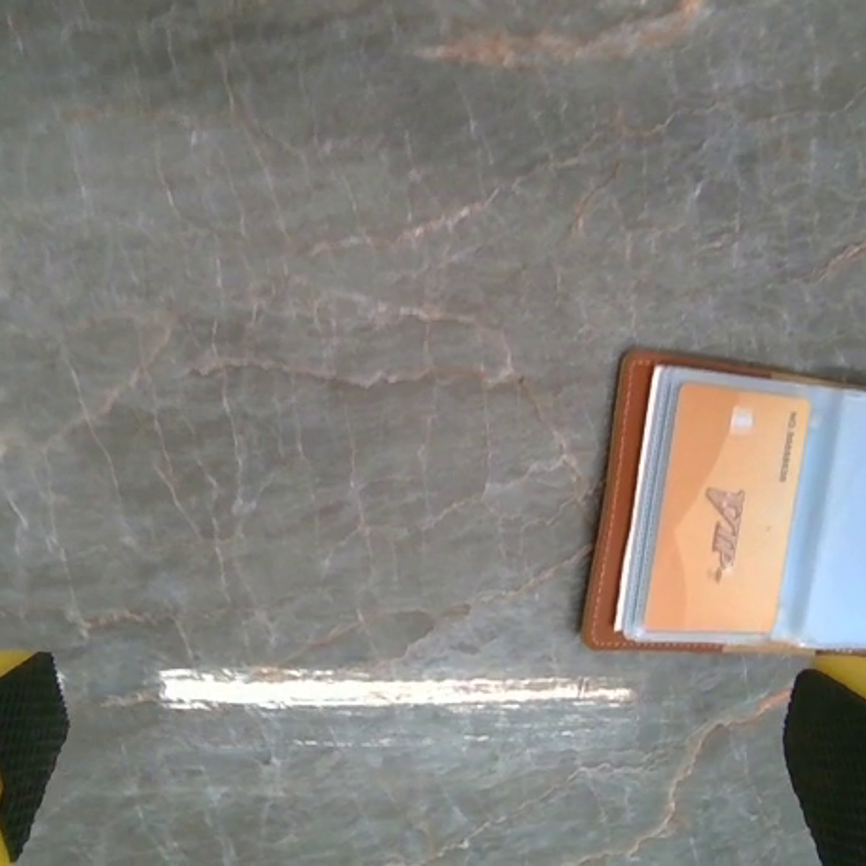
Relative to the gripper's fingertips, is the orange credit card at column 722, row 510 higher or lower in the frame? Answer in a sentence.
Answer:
In the frame, the orange credit card at column 722, row 510 appears higher than the gripper's fingertips.
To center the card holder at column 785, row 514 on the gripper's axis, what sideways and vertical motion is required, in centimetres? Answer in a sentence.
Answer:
The in-plane displacement from the gripper axis to the card holder at column 785, row 514 amounts to 12.9 cm right and 7.7 cm down.
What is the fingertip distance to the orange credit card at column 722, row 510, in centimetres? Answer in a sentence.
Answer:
The gap is 19.7 cm.
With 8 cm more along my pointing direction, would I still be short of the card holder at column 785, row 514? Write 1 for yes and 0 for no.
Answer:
1
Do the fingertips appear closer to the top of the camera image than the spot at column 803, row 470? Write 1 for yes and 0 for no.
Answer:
0.
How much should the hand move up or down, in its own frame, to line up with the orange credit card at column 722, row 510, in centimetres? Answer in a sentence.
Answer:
The TCP, moving up or down in the tool frame to center on the orange credit card at column 722, row 510, needs to go 7.2 cm down.
